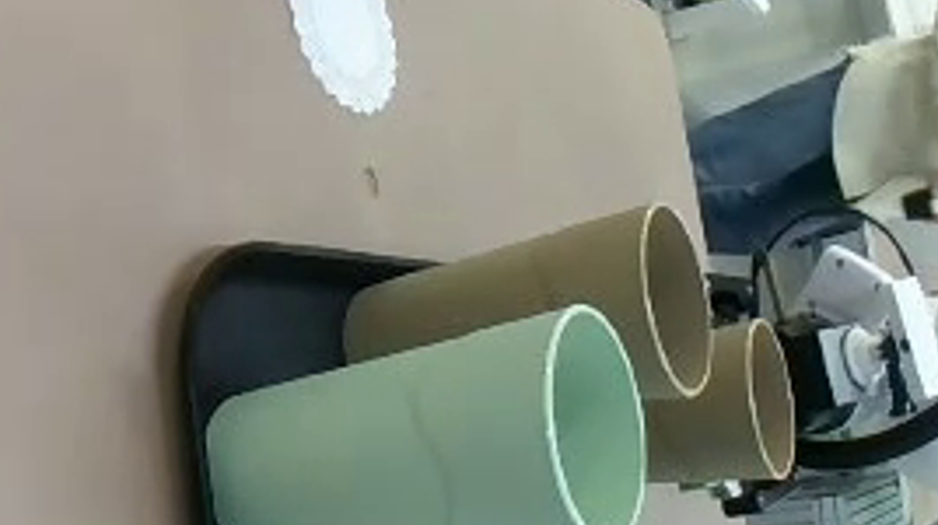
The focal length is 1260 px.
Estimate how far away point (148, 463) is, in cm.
47.6
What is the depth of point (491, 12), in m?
0.799
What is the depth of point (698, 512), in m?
1.013
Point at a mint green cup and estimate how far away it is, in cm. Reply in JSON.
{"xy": [491, 439], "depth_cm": 42.0}
